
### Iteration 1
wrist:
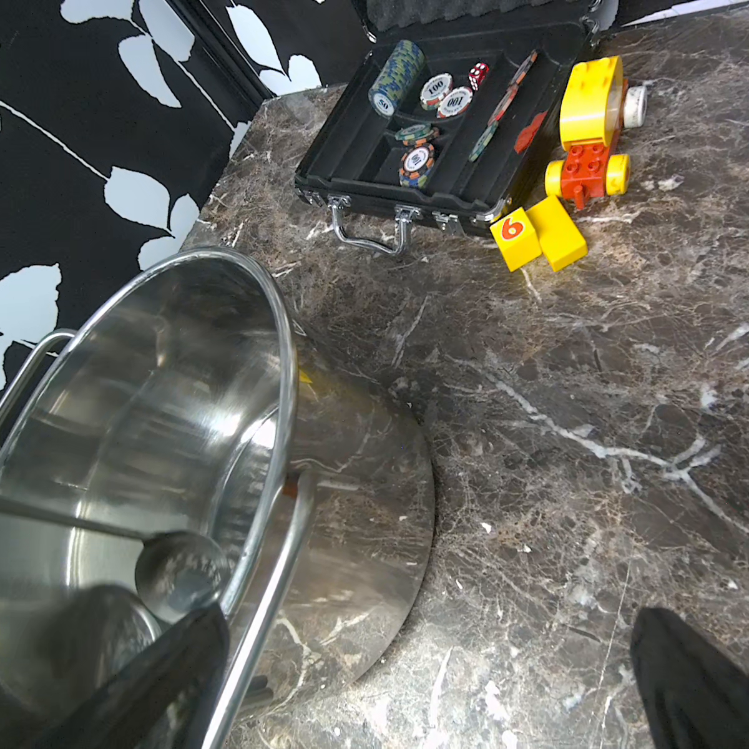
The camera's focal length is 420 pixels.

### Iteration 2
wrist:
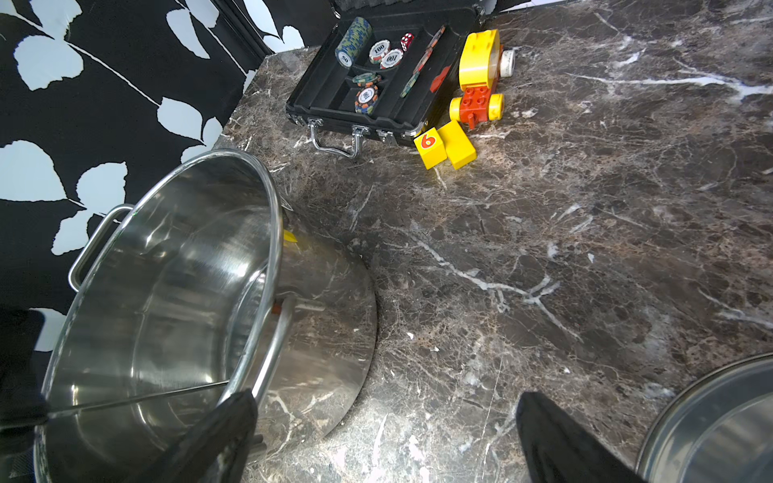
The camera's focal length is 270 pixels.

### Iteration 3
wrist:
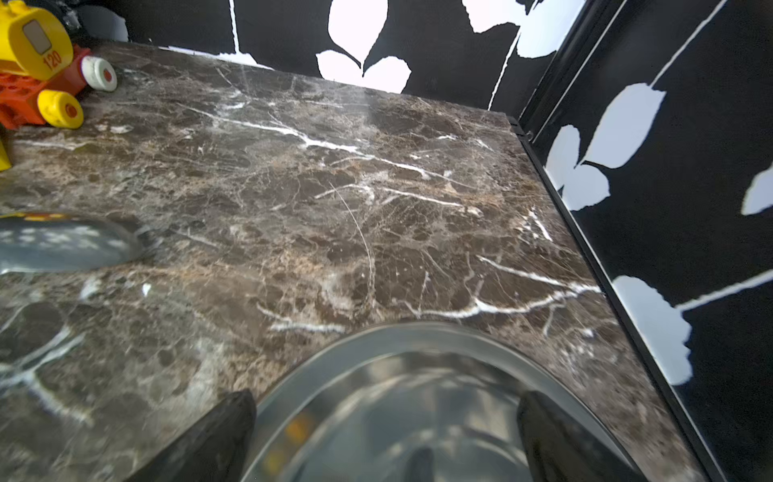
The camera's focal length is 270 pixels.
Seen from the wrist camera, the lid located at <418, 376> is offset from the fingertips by 22 mm right.
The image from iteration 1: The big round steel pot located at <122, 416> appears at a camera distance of 320 mm.
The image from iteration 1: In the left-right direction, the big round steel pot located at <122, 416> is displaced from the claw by 233 mm left.
